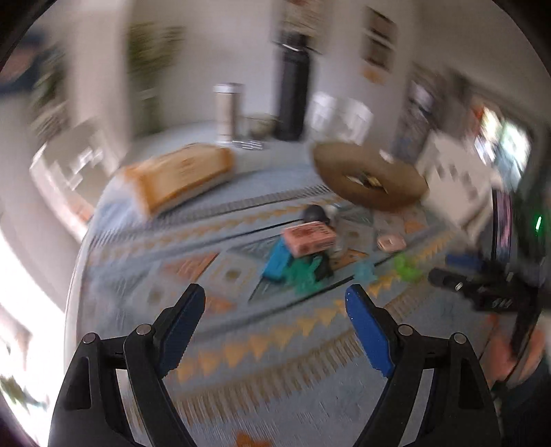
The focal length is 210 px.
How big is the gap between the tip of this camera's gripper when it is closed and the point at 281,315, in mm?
101

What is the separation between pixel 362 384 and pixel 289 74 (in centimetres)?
72.8

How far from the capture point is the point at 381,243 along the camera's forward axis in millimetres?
298

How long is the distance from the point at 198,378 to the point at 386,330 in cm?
17.1

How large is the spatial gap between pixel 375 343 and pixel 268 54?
1.15 meters

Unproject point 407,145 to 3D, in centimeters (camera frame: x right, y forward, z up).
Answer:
(136.3, 170.7, 85.5)

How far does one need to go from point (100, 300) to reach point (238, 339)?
18.6 cm

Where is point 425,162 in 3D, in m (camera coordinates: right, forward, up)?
(0.629, 0.675, 0.278)

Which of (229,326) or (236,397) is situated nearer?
(236,397)

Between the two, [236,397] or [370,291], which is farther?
[370,291]

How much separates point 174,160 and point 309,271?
0.892 ft

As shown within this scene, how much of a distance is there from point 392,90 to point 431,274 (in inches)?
65.46

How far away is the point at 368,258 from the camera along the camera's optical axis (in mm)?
284

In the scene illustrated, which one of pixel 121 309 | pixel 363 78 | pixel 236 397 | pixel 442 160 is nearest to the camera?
pixel 236 397

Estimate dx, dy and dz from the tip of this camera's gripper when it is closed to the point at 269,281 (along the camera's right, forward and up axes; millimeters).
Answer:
(-4, 117, -27)

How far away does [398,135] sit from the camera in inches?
58.35

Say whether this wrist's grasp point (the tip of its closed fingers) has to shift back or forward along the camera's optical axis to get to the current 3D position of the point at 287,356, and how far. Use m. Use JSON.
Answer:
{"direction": "forward", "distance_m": 0.047}

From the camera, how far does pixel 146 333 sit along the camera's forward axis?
65 millimetres

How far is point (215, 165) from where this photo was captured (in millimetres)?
366

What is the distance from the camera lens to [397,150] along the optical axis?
165.8cm

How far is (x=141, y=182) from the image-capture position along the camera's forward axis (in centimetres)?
26.9

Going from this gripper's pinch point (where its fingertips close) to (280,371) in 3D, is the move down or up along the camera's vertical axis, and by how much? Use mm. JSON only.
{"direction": "down", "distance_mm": 98}

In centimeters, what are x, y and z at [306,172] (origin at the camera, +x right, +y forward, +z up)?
(7.8, 48.4, 13.6)

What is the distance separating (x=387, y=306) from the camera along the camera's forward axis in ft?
0.73

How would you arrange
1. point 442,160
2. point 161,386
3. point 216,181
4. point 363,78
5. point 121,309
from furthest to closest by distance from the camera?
point 363,78, point 442,160, point 216,181, point 121,309, point 161,386

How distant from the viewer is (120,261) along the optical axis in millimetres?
242
